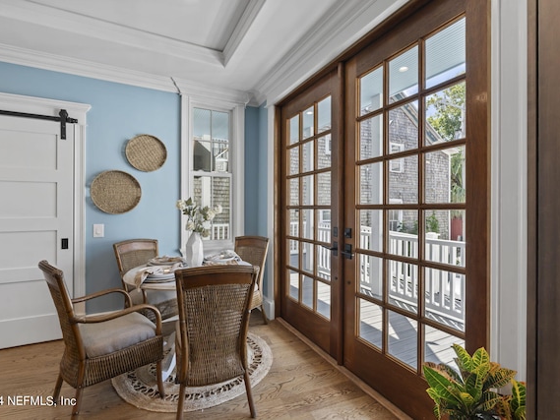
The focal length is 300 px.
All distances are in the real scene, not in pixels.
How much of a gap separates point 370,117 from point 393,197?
1.89 feet

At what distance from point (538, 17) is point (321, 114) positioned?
2.12 meters

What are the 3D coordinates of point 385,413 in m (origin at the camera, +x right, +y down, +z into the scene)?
(0.62, 1.19, 1.76)

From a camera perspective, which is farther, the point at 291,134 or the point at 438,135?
the point at 291,134

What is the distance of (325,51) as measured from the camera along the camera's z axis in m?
2.26

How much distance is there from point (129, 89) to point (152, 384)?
270 cm

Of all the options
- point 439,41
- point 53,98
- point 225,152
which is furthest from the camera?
point 225,152

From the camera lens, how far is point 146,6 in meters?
2.22

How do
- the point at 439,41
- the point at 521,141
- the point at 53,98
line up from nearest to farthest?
the point at 521,141, the point at 439,41, the point at 53,98

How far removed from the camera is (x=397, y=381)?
178 cm

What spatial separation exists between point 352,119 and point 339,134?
0.16 metres

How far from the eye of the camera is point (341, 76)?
7.42 feet

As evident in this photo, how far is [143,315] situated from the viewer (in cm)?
227

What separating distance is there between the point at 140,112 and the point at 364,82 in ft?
7.47

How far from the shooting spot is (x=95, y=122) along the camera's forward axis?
294 centimetres

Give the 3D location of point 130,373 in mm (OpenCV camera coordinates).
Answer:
(-1102, 1205, 2232)

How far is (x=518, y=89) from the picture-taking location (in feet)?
3.72

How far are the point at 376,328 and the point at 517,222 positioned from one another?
1.15 m

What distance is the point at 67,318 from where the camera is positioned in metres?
1.60

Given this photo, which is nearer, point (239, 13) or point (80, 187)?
point (239, 13)

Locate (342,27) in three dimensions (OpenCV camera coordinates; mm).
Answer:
(430, -1247, 2051)

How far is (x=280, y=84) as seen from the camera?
3.01m

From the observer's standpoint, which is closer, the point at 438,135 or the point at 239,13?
the point at 438,135
